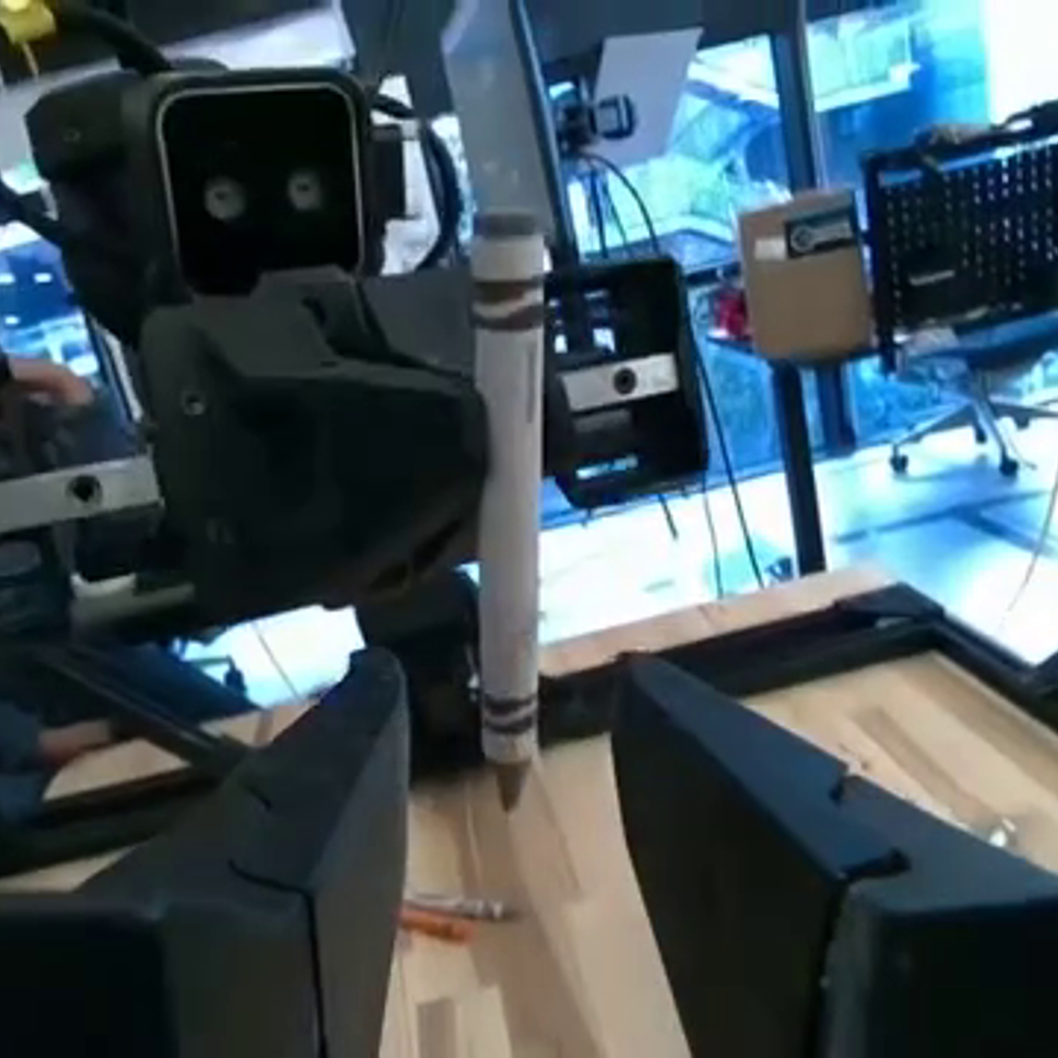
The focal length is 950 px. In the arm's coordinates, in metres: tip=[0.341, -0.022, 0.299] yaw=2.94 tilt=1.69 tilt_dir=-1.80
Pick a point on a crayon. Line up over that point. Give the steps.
Crayon: at (501, 504)
Where the gripper would land: below the image
Offset right in the image ≈ 0.002 m
Offset up in the image ≈ 0.029 m
Image right, in the arm's axes = (cos(yaw), sin(yaw)) = (cos(2.94), sin(2.94)) = (-0.980, 0.200)
Image up, in the arm's axes = (-sin(yaw), cos(yaw)) = (-0.200, -0.980)
Move = offset right × image right + offset up × image up = 0.002 × (-0.980, 0.200) + 0.029 × (-0.200, -0.980) = (-0.008, -0.028) m
Goal = tip + move = (0.341, -0.022) + (-0.008, -0.028) = (0.333, -0.050) m
Distance to move = √((-0.008)² + (-0.028)²) = 0.029 m
Lined up before moving (within 0.02 m)? 0.029 ≥ 0.02, so no
